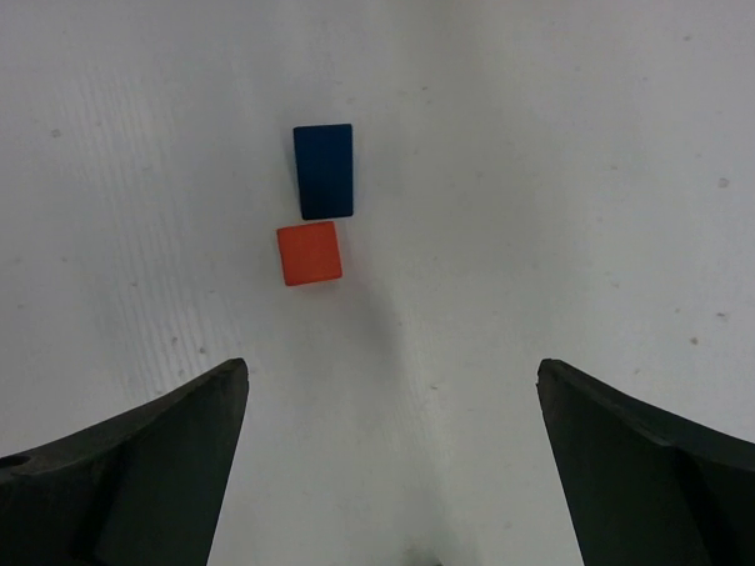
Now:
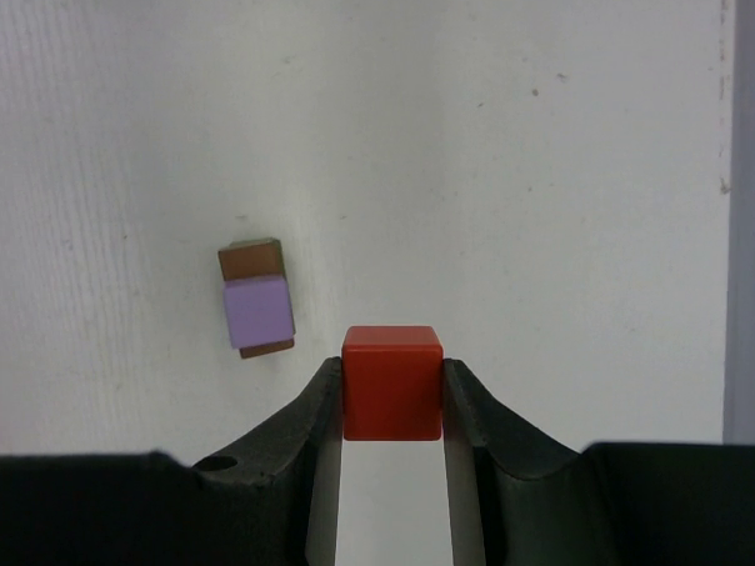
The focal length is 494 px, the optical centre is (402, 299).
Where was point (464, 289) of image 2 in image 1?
hidden
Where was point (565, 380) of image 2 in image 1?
out of view
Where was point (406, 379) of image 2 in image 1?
moved
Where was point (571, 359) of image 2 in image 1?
out of view
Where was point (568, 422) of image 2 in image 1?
out of view
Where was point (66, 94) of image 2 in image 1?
hidden
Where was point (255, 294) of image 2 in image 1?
out of view
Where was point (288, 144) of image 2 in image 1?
[438, 464]
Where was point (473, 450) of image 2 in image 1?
on the gripper
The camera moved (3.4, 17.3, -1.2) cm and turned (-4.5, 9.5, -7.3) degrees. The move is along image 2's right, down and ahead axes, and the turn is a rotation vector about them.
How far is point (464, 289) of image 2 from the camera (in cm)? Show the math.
In image 1: hidden, so can't triangulate
Depth by eye ≈ 36.8 cm
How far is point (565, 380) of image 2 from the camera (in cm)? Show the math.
In image 1: out of view, so can't triangulate
Depth by eye ≈ 39.7 cm
